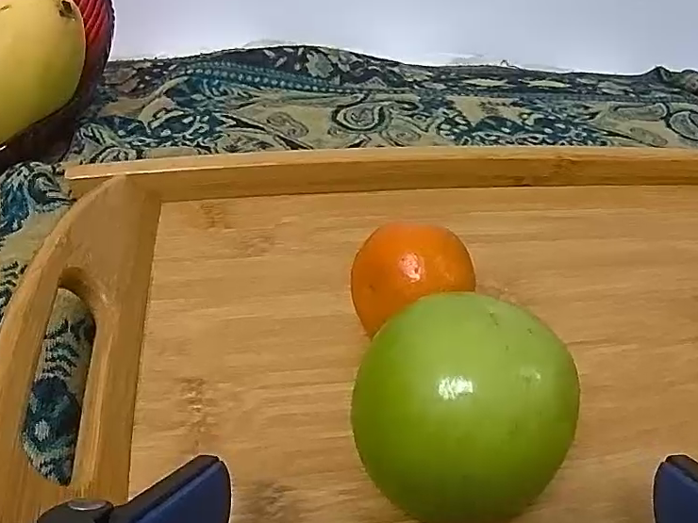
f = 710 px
Does a 10 centimetres opening suffice to grasp the green apple across its width?
=> Yes.
Using depth, how far is the wooden tray at (211, 269) from the green apple at (468, 393)? No need to be exact. Spell it out.
=> Fourteen centimetres.
